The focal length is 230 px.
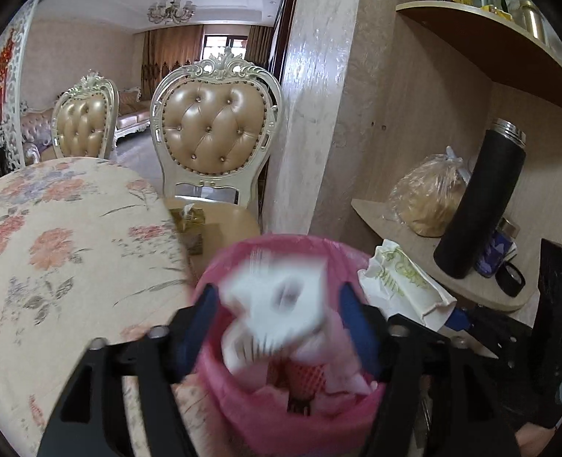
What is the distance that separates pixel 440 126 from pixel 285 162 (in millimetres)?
560

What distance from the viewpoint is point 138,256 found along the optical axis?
0.228 metres

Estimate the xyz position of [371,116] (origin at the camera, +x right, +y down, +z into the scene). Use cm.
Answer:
(14.6, -18.0, 31.3)

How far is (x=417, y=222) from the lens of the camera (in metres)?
0.311

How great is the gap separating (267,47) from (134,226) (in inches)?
196.34

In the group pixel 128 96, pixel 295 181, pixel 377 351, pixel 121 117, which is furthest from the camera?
pixel 128 96

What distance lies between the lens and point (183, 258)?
24.4cm

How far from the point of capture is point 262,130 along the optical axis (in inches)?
31.40

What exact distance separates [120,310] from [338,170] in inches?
14.66

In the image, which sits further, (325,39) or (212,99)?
(212,99)

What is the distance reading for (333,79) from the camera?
338mm

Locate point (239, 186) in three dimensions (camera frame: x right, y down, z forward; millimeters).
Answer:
(-169, -169, 900)

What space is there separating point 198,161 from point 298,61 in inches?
21.53

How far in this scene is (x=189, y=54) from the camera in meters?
3.608

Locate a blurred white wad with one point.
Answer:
(276, 301)

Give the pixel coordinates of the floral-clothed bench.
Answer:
(59, 246)

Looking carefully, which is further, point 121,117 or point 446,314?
point 121,117

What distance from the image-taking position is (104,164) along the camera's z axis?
1.459ft

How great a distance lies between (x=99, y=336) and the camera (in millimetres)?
136
